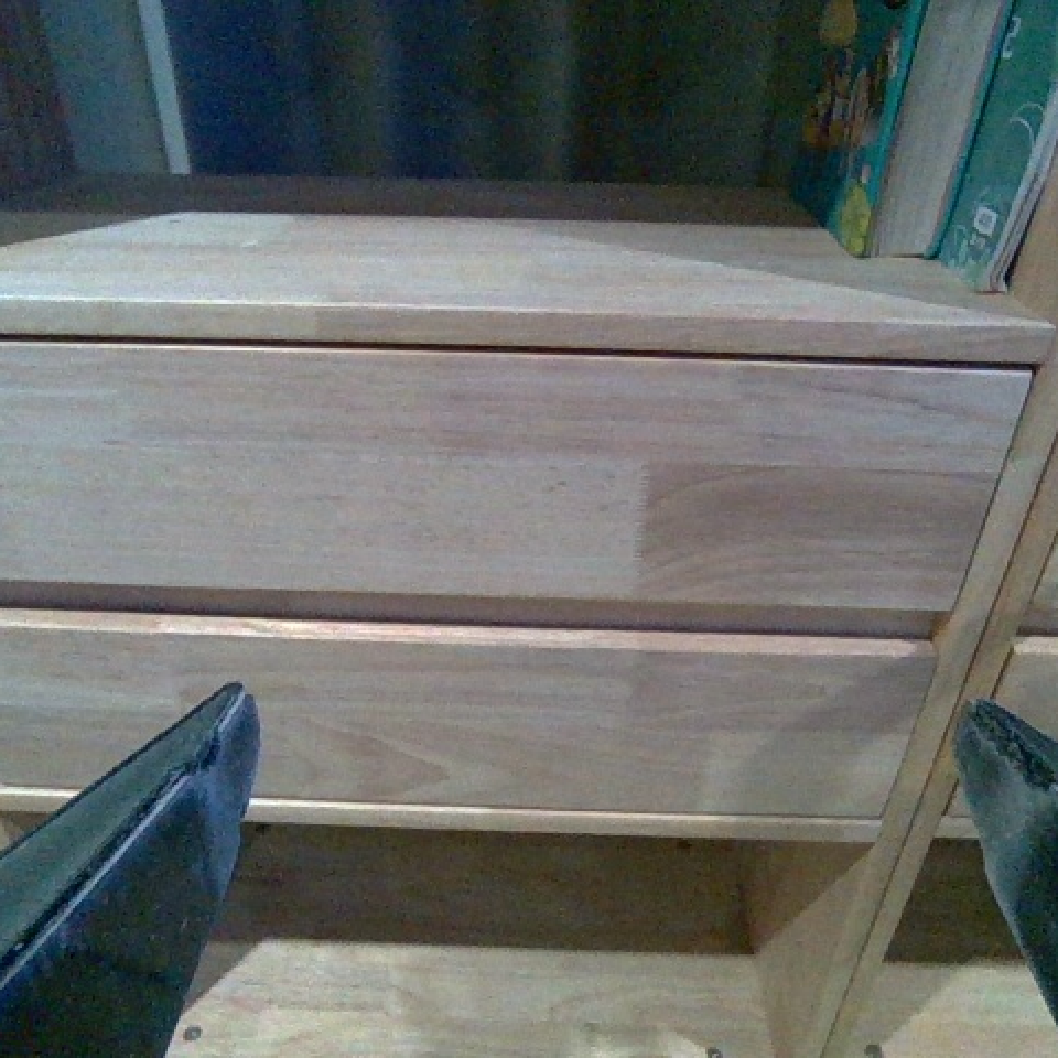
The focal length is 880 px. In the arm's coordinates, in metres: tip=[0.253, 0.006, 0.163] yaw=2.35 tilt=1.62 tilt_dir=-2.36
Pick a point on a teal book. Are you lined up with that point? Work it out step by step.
Teal book: at (1008, 175)
Spot straight below the gripper: (582, 991)
Gap right in the image ≈ 0.209 m
Gap up in the image ≈ 0.348 m
Image right, in the arm's axes = (cos(yaw), sin(yaw)) = (cos(2.35), sin(2.35)) = (-0.703, 0.711)
Image up, in the arm's axes = (-sin(yaw), cos(yaw)) = (-0.711, -0.703)
Move = gap right × image right + gap up × image up = 0.209 × (-0.703, 0.711) + 0.348 × (-0.711, -0.703) = (-0.394, -0.096) m
Target = tip + move = (0.253, 0.006) + (-0.394, -0.096) = (-0.141, -0.090) m
Length of the move = √((-0.394)² + (-0.096)²) = 0.406 m
Lined up (within 0.02 m)? 0.406 ≥ 0.02, so no
